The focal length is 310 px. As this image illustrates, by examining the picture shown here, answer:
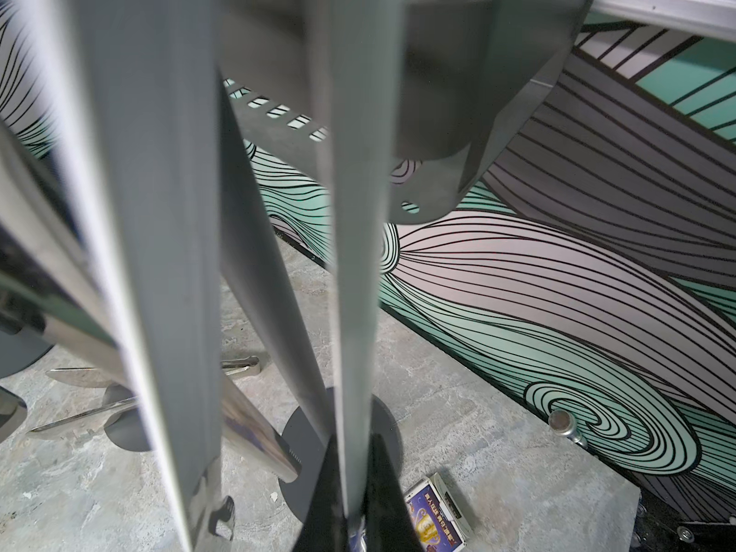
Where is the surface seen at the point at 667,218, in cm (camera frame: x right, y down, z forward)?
(18.6, -3.3, 20.2)

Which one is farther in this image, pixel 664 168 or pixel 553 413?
pixel 553 413

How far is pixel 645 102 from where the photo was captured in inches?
6.91

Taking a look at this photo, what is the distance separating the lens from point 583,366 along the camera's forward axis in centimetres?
32.3

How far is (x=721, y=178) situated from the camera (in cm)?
17.6

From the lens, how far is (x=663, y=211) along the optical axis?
20.1cm

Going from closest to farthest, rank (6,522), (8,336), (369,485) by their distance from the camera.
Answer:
(369,485), (6,522), (8,336)

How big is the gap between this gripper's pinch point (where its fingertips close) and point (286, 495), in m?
0.309

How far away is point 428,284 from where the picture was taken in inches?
15.81

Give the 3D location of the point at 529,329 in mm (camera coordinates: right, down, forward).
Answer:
(169, 52, 337)

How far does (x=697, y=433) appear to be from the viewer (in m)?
0.286

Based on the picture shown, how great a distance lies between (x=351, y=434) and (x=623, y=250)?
254 millimetres

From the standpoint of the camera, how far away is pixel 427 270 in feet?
1.267

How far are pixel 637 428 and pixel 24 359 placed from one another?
73.5 cm

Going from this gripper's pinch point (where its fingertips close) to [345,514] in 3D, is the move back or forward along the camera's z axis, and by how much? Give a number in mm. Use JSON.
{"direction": "back", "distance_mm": 25}

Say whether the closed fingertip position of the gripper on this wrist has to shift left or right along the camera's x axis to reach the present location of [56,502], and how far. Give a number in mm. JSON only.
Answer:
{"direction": "left", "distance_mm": 330}

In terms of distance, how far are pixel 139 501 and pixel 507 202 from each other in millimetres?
465

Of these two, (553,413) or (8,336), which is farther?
(8,336)

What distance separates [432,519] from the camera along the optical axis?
319mm

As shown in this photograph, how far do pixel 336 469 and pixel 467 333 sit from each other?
35.6cm

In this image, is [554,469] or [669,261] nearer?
[669,261]

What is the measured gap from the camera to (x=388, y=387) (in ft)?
1.334

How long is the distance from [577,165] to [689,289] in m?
0.109

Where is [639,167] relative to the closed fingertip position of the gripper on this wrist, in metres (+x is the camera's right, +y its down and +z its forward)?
(0.167, -0.111, 0.099)

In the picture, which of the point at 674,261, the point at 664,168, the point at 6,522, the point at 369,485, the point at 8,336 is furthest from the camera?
the point at 8,336

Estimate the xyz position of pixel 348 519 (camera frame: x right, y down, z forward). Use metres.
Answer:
(-0.005, 0.052, 0.072)

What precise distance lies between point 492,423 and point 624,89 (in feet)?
1.112
